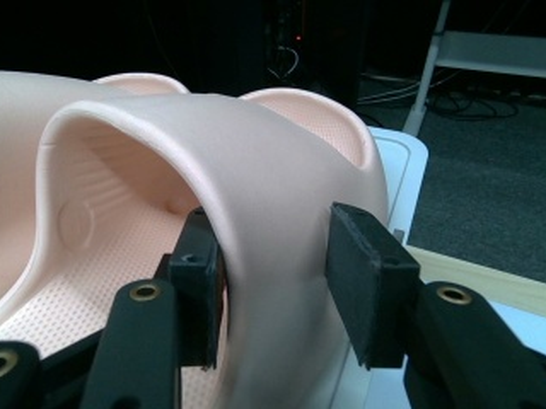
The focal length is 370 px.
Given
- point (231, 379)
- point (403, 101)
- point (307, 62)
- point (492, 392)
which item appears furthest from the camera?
point (403, 101)

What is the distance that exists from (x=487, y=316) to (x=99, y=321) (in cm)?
11.6

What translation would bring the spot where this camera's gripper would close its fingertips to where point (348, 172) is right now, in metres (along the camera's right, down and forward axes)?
(0.031, -0.019, 0.037)

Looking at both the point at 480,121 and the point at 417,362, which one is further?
the point at 480,121

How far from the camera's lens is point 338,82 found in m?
1.633

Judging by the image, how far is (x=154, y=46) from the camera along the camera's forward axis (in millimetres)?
1340

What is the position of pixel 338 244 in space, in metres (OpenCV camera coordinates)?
(0.016, 0.010, 0.095)

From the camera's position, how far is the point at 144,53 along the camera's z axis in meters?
1.336

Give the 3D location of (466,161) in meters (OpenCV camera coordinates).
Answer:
(0.801, -0.182, 1.616)

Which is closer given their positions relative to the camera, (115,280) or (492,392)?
(492,392)

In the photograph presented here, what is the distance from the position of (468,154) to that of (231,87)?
3.418 ft

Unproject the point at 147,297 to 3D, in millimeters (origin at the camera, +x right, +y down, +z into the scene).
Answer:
(-23, 17, 66)

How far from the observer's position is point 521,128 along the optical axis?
1771 mm

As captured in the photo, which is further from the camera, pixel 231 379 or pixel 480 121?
pixel 480 121

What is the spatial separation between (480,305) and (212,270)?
1.90 inches

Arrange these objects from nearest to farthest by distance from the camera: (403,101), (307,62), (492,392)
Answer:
(492,392), (307,62), (403,101)

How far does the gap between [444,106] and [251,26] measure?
1109 millimetres

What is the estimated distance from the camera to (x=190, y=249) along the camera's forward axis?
0.074 metres

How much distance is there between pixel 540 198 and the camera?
1448 mm

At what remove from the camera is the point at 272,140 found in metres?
0.105

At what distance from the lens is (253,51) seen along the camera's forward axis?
1.431 meters

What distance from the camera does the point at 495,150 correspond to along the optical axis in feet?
5.446

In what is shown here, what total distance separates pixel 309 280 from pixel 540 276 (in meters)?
1.396

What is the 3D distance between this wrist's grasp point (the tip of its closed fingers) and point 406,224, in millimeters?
88

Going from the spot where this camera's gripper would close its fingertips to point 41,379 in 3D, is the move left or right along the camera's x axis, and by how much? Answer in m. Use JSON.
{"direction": "left", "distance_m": 0.034}

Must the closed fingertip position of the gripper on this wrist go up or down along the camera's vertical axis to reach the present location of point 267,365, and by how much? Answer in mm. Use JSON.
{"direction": "down", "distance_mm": 32}
